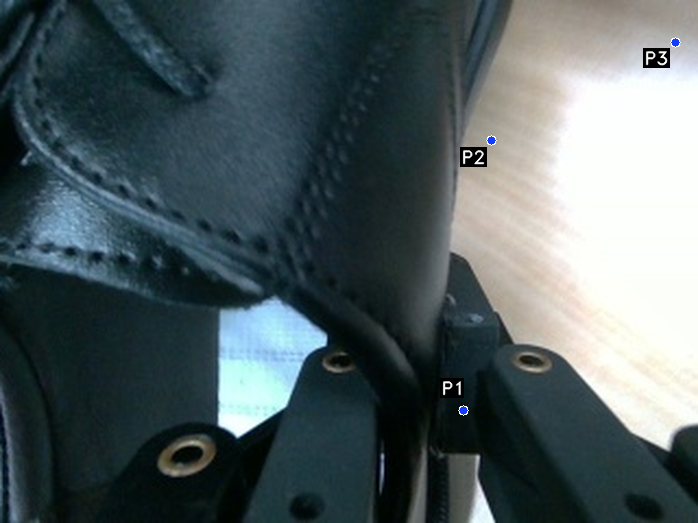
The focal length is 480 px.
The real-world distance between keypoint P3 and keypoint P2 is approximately 7.4 cm.
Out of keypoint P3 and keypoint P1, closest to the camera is keypoint P1.
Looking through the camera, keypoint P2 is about 20.4 cm away.
